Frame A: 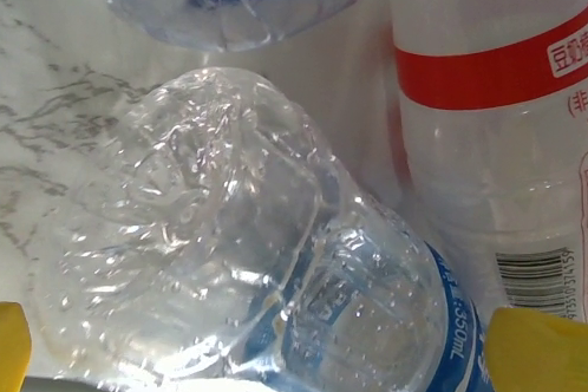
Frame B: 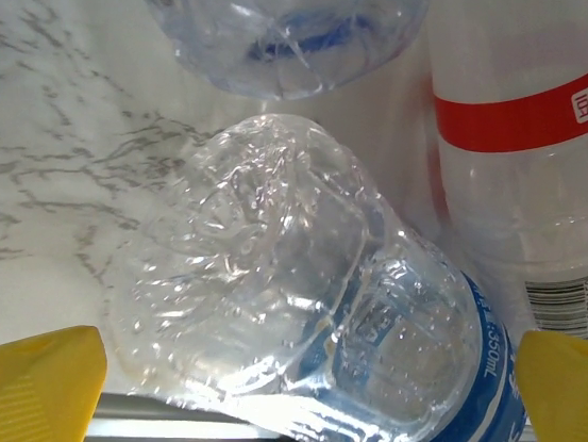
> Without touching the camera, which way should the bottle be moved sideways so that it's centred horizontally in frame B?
Left
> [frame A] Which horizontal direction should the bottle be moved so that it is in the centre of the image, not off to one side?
Left
